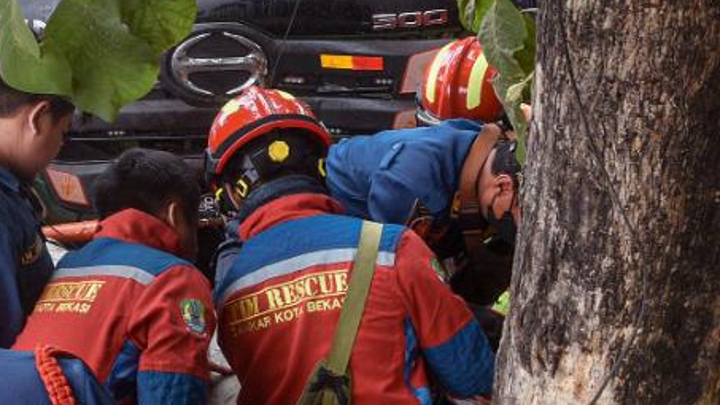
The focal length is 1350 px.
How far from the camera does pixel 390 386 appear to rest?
2746 mm

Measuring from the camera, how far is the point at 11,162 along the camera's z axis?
301cm

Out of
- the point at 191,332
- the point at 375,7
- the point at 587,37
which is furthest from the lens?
the point at 375,7

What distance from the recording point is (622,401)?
5.93ft

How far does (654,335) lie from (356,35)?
3.86m

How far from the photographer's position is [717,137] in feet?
5.44

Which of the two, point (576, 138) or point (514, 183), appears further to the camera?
point (514, 183)

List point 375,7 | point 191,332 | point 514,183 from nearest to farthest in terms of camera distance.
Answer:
point 191,332 < point 514,183 < point 375,7

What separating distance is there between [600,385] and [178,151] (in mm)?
3957

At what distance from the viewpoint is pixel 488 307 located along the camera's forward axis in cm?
385

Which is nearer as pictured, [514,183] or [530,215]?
[530,215]

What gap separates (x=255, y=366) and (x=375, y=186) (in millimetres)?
808

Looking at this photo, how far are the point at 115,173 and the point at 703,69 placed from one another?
167 centimetres

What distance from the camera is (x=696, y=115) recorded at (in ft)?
5.37

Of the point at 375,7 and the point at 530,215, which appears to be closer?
the point at 530,215

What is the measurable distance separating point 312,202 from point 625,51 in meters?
1.44

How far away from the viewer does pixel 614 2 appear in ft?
5.29

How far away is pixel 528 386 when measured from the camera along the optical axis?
6.26 ft

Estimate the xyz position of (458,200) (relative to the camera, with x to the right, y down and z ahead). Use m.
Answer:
(0.25, -0.01, 3.57)

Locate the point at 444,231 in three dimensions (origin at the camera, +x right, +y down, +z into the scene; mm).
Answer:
(219, 74, 3627)

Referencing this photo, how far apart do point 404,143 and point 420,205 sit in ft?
0.58

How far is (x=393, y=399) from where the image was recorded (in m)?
2.75

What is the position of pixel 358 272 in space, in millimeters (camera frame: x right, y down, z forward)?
(-5, 139, 2726)
